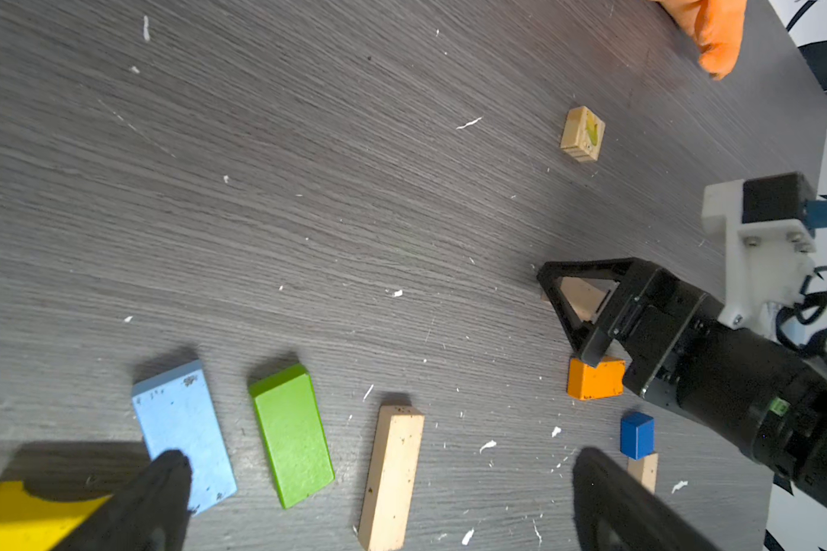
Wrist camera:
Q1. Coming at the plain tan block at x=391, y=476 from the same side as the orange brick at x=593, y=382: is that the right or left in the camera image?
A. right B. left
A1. A

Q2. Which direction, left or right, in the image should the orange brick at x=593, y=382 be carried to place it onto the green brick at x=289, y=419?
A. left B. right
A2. A

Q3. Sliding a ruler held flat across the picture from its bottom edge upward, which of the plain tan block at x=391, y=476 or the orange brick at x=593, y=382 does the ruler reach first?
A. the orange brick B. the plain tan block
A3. B

